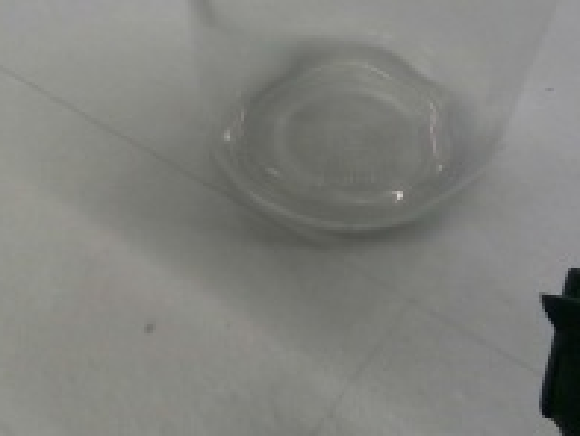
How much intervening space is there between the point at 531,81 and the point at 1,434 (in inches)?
7.48

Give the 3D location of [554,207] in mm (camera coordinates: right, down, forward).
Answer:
(71, -2, 192)

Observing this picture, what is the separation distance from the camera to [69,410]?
0.15 meters

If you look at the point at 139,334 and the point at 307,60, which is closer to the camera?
the point at 139,334

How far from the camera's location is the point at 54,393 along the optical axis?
15.5cm

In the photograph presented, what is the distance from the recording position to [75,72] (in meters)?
0.23

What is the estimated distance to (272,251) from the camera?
0.18 metres

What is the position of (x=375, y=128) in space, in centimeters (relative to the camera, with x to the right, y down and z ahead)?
(2.5, -2.8, 20.9)

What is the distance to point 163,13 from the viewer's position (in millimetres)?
246

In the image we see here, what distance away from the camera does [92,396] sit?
15.4 centimetres

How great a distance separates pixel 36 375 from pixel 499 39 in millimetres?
184

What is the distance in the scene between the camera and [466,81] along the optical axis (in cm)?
22.1

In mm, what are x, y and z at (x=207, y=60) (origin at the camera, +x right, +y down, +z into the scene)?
(-30, -56, 230)

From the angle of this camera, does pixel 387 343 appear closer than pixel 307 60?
Yes

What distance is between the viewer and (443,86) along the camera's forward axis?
220 mm

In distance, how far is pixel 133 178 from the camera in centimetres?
19.8

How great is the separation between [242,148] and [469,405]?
3.88 inches

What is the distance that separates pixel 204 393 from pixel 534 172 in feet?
0.37

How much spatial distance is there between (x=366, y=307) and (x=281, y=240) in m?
0.03

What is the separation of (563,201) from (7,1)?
0.718ft
